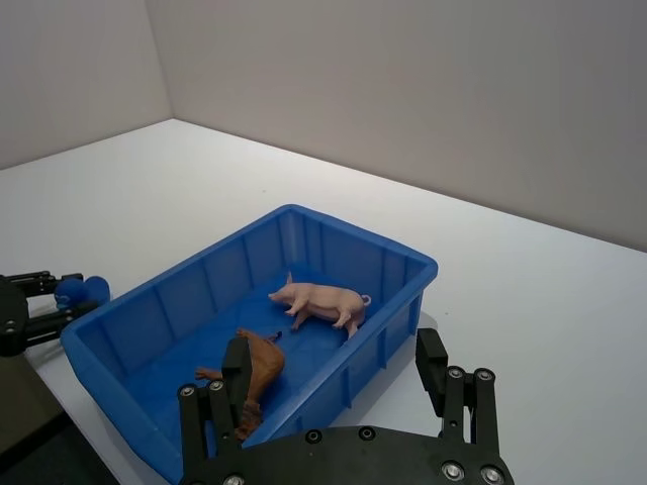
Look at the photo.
Quick one: depth of the brown animal near (x=267, y=363)? Give it in inches. Round it. 12 inches or so.
Which of point (x=79, y=42) or the pig near (x=318, y=300) is the shorter distance from the camera? That would be the pig near (x=318, y=300).
Not the pixel distance, the real one: how far is point (x=38, y=333) from point (x=512, y=205)? Give it in inches. Round it. I get 21 inches.
What is the distance between the camera and point (x=45, y=268)? Give it in inches. Round it. It's about 19 inches away.
Let me check the distance from the brown animal near (x=267, y=363) to the pig near (x=318, y=300). Give it in inches. Round it. roughly 3 inches
Can you estimate how far point (x=214, y=171) is from point (x=79, y=42)? Give it in inches. Round it. Looks like 15 inches.
What depth does the camera see point (x=38, y=333) at? Give it in inches. Round it. Depth: 13 inches.
